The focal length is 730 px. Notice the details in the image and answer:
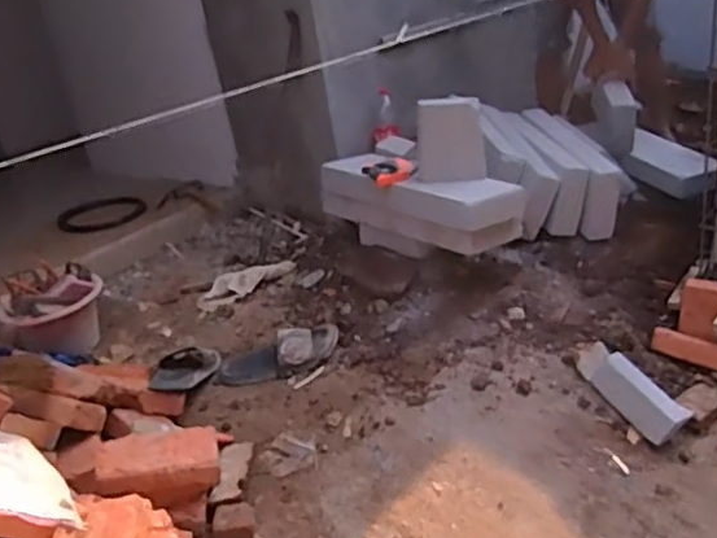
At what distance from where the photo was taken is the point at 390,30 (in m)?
2.13

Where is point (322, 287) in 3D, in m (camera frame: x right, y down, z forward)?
(-0.094, 0.048, 1.930)

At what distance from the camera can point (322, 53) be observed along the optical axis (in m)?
2.02

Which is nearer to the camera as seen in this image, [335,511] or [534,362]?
[335,511]

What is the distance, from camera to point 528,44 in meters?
2.27

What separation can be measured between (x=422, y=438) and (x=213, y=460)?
16.81 inches

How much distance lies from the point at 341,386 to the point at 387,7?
114.7 cm

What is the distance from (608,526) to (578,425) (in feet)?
0.76

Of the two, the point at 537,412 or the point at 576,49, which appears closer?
the point at 537,412

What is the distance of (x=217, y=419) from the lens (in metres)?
1.58

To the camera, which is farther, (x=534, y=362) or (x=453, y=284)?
(x=453, y=284)

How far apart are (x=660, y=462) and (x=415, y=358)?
1.817 feet

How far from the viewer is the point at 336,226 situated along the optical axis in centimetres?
215.1

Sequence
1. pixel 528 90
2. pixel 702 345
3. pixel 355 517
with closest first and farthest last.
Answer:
pixel 355 517
pixel 702 345
pixel 528 90

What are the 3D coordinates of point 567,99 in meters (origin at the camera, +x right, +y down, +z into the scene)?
(0.762, -0.620, 2.601)

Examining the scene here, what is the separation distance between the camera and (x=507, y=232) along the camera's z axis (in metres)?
1.70

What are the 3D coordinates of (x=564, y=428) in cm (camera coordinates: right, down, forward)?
(40.3, 31.1, 139.7)

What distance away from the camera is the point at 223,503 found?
1252mm

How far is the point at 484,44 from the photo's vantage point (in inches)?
87.73

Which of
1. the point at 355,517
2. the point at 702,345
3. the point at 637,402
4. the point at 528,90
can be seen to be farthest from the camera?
the point at 528,90

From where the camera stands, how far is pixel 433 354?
1632 mm

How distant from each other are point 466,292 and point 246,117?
3.082ft

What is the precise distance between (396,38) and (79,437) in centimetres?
138.8
